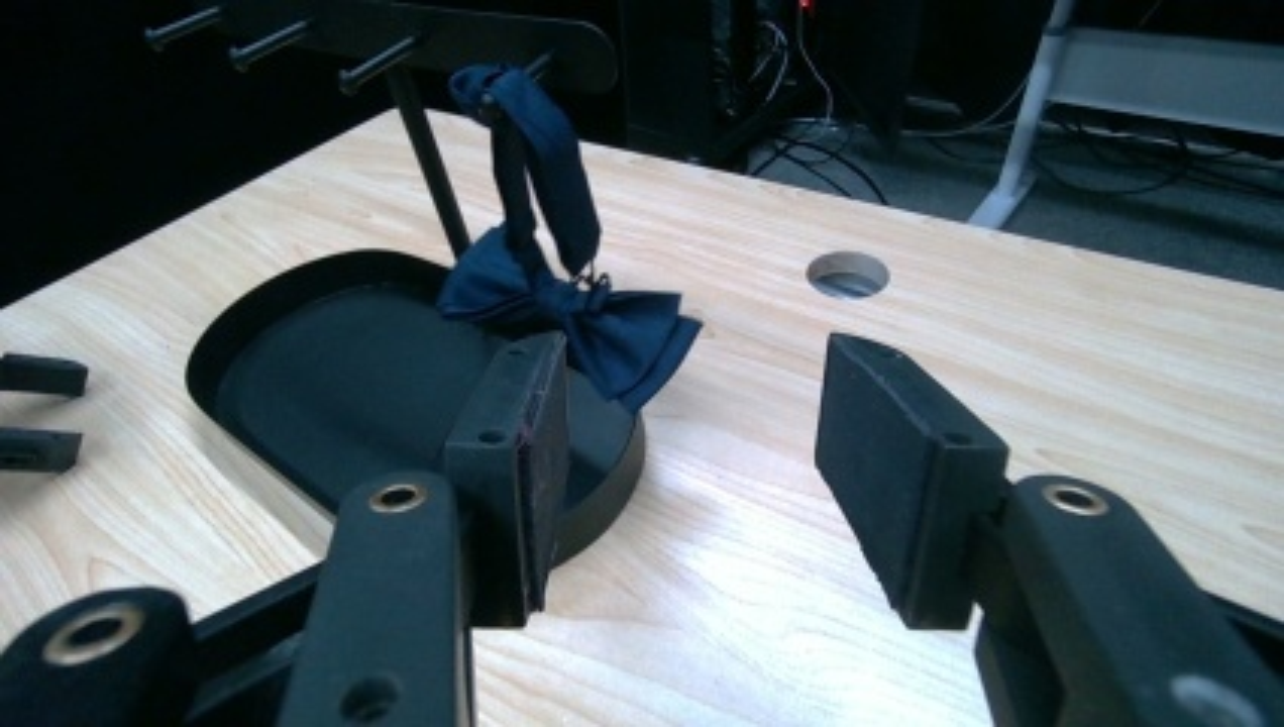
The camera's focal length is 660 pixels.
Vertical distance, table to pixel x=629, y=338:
78 mm
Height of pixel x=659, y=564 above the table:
0 mm
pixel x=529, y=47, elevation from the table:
180 mm
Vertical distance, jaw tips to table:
171 mm
